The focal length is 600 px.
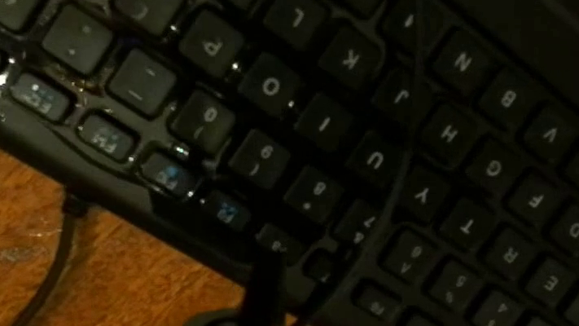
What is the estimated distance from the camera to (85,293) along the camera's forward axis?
201 millimetres

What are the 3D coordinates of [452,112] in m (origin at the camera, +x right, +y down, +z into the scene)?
(0.049, -0.015, 0.177)

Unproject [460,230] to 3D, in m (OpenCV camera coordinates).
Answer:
(0.054, 0.021, 0.185)

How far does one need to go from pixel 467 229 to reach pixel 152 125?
0.100m

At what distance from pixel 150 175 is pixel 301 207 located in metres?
0.044

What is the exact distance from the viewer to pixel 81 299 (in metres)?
0.202

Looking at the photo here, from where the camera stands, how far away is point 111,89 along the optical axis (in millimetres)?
164

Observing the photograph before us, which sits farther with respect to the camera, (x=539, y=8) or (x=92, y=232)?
(x=92, y=232)

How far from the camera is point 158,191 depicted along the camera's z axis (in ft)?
0.563

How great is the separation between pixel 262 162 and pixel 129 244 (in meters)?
0.059

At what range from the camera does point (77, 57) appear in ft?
0.530

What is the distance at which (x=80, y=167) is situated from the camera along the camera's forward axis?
169 millimetres

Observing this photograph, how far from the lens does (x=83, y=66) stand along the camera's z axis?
0.162 metres

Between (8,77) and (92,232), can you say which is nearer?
(8,77)

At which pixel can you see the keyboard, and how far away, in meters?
(521,240), 0.188 meters

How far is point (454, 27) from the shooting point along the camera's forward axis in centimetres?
17.5

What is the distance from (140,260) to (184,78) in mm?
68

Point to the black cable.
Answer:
[411, 134]
